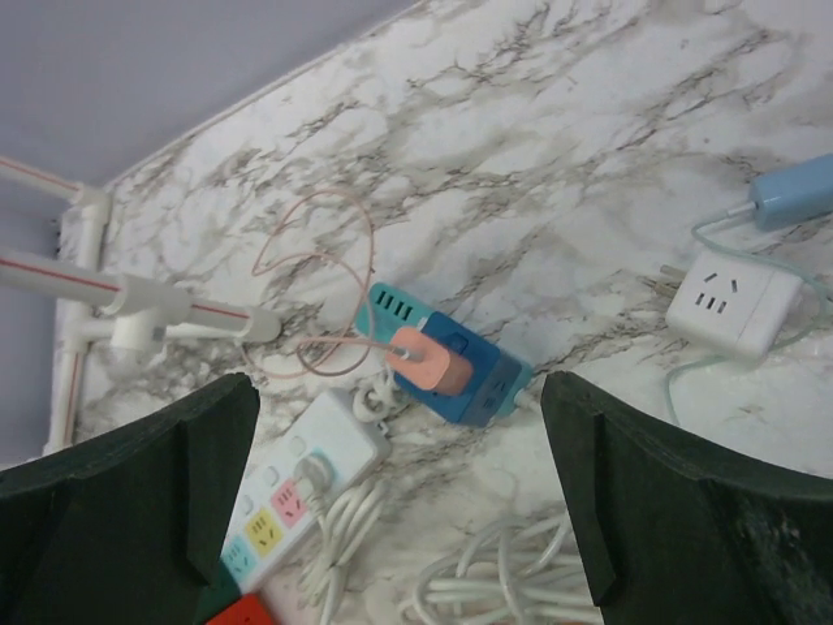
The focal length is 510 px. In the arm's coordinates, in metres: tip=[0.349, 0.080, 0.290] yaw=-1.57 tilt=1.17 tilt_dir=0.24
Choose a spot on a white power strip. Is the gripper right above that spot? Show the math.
White power strip: pixel (273, 521)
Spot straight below the gripper: (592, 414)
Offset right in the image ≈ -0.285 m
Offset up in the image ≈ -0.090 m
Image right, in the arm's axes = (cos(yaw), sin(yaw)) = (cos(-1.57), sin(-1.57)) = (0.001, -1.000)
Image up, in the arm's axes = (-sin(yaw), cos(yaw)) = (1.000, 0.001)
Move = offset right × image right + offset up × image up = -0.285 × (0.001, -1.000) + (-0.090) × (1.000, 0.001) = (-0.090, 0.285) m
New position = tip + move = (0.349, 0.080) + (-0.090, 0.285) = (0.259, 0.365) m
Distance to move = √((-0.090)² + 0.285²) = 0.299 m
Lined up (within 0.02 m)? 0.299 ≥ 0.02, so no
